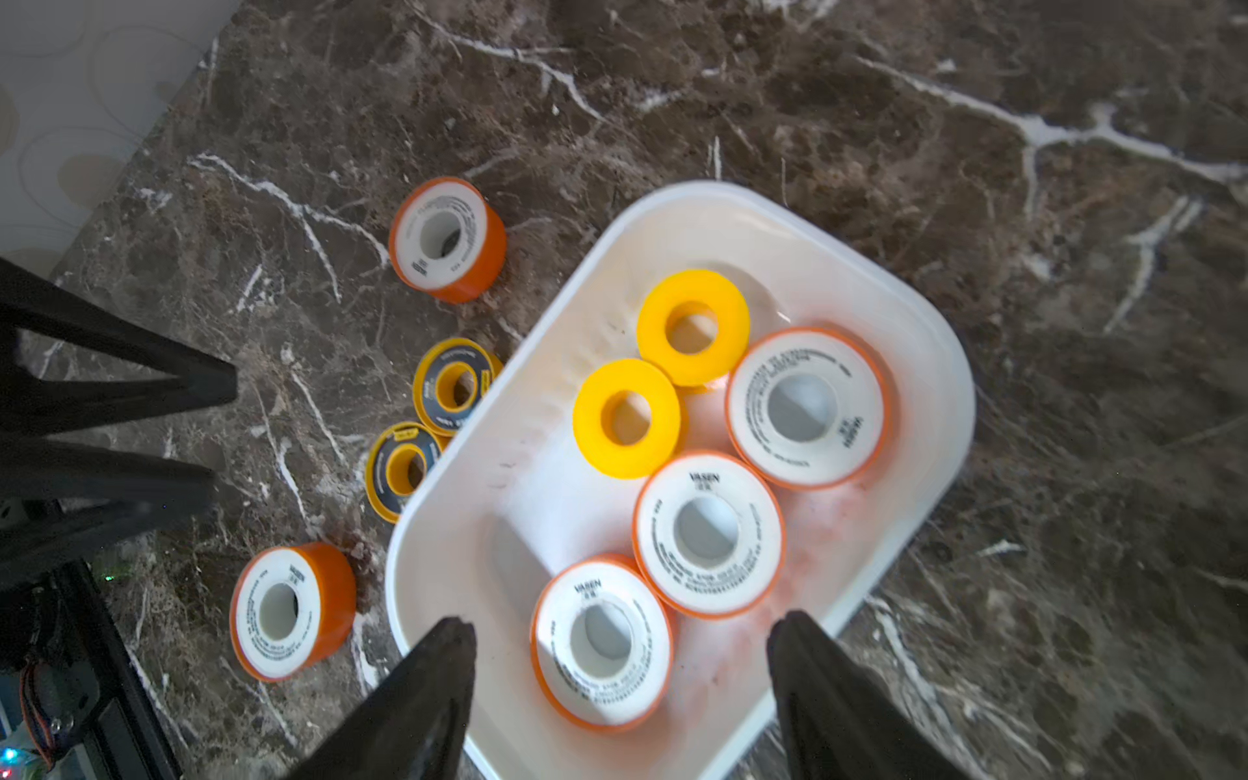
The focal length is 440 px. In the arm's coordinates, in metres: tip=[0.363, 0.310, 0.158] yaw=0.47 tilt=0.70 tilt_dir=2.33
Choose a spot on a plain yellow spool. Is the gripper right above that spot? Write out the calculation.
Plain yellow spool: at (626, 461)
Where the gripper would land: (683, 554)
Offset right in the image: about -0.027 m
Offset up in the image: about 0.041 m
Image right, in the arm's axes = (cos(yaw), sin(yaw)) = (cos(0.47), sin(0.47)) = (0.892, 0.453)
Image up, in the arm's axes = (-sin(yaw), cos(yaw)) = (-0.453, 0.892)
Move = offset right * image right + offset up * image up = -0.027 * (0.892, 0.453) + 0.041 * (-0.453, 0.892) = (-0.043, 0.024) m
Goal = tip + move = (0.363, 0.310) + (-0.043, 0.024) = (0.320, 0.334) m
Distance to move = sqrt((-0.043)^2 + 0.024^2) = 0.049 m
Lined up (within 0.02 m)? 0.049 >= 0.02, so no
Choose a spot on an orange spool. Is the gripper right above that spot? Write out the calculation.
Orange spool: at (448, 234)
Where the gripper would land: (683, 554)
Offset right in the image: about -0.154 m
Offset up in the image: about 0.184 m
Image right, in the arm's axes = (cos(yaw), sin(yaw)) = (cos(0.47), sin(0.47)) = (0.892, 0.453)
Image up, in the arm's axes = (-sin(yaw), cos(yaw)) = (-0.453, 0.892)
Move = offset right * image right + offset up * image up = -0.154 * (0.892, 0.453) + 0.184 * (-0.453, 0.892) = (-0.221, 0.094) m
Goal = tip + move = (0.363, 0.310) + (-0.221, 0.094) = (0.142, 0.404) m
Distance to move = sqrt((-0.221)^2 + 0.094^2) = 0.240 m
Lined up (within 0.02 m)? 0.240 >= 0.02, so no
